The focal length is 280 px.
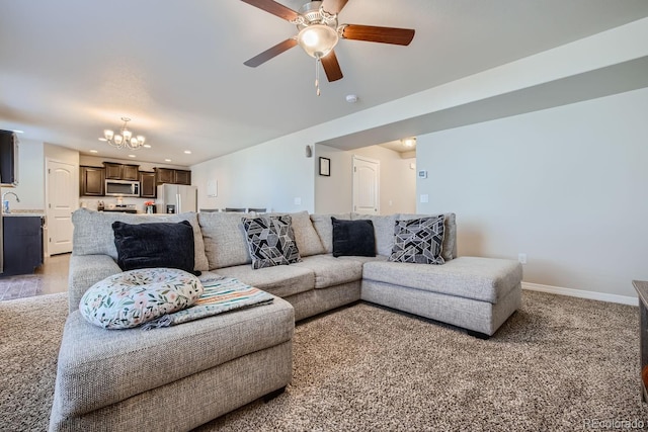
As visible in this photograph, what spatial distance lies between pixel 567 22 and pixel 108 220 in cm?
377

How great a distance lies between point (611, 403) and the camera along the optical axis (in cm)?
131

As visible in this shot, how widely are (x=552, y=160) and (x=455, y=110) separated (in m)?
1.23

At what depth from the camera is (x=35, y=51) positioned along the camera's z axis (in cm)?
252

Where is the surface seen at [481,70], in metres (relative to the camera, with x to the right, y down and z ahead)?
(1.64, -1.52, 2.89)

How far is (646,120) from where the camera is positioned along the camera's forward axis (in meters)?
2.67

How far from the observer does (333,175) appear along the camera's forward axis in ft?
17.0

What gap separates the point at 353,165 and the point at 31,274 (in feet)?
17.9

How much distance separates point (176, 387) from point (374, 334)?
1375mm

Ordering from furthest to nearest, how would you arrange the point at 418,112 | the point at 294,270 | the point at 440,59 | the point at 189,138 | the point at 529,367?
the point at 189,138, the point at 418,112, the point at 440,59, the point at 294,270, the point at 529,367

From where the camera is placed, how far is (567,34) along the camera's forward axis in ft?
7.57

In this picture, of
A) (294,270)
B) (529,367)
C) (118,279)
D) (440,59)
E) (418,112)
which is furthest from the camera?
(418,112)

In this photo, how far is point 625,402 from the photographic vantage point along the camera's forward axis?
132cm

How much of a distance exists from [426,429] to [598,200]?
3188mm

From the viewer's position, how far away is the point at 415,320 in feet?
7.64

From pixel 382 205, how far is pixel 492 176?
285 centimetres

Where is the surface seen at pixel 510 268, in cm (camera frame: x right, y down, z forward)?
(152, 43, 226)

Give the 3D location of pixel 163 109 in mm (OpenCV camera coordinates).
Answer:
(-2307, -1528, 3986)

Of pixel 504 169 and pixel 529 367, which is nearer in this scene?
pixel 529 367

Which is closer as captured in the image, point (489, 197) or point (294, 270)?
point (294, 270)

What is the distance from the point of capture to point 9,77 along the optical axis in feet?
9.87

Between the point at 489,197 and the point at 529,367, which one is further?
the point at 489,197

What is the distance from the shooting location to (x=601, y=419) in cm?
122
